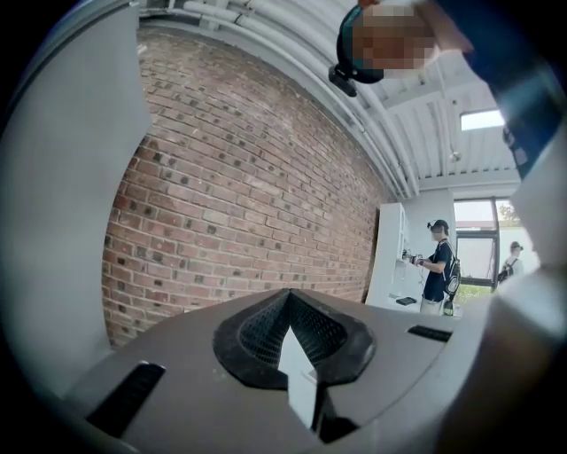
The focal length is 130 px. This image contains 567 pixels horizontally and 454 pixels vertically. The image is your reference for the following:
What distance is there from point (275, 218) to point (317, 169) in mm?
510

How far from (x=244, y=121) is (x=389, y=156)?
1.74 metres

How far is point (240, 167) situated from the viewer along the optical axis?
621mm

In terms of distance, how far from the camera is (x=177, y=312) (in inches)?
17.58

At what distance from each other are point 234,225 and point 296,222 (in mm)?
369

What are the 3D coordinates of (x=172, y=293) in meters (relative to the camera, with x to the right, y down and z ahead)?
(-0.500, 0.297, 0.445)

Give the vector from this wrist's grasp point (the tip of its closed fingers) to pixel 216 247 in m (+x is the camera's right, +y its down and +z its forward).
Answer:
(-0.325, 0.045, 0.455)

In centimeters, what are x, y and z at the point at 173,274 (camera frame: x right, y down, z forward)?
(-48.4, 20.7, 45.5)

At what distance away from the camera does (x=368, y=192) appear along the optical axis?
142.0 cm

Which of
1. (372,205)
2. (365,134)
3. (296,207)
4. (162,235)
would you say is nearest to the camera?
(162,235)

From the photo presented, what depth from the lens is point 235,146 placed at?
60.1cm

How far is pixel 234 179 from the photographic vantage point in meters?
0.61

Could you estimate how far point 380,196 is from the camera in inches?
65.23

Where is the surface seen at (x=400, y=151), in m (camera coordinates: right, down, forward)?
(1.405, -0.923, 1.212)

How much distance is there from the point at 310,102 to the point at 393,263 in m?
1.81

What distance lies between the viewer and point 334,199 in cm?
102.9

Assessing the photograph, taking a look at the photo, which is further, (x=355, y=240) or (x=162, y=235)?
(x=355, y=240)

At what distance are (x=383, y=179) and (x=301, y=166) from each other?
5.683 ft

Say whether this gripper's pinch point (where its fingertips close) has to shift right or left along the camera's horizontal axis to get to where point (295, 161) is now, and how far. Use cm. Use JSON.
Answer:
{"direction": "right", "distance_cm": 5.1}

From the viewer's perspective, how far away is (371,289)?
131.4 centimetres

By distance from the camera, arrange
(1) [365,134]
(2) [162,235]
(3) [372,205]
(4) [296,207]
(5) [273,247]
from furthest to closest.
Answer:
1. (3) [372,205]
2. (1) [365,134]
3. (4) [296,207]
4. (5) [273,247]
5. (2) [162,235]

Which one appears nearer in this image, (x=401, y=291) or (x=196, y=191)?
(x=196, y=191)

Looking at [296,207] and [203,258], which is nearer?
[203,258]

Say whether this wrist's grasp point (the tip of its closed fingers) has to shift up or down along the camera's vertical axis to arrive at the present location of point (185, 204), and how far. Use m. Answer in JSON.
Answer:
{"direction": "up", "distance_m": 0.147}

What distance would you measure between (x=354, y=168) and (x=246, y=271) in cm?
137.6

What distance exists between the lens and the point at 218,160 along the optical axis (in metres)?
0.56

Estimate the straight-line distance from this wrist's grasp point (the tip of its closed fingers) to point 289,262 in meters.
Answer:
0.70
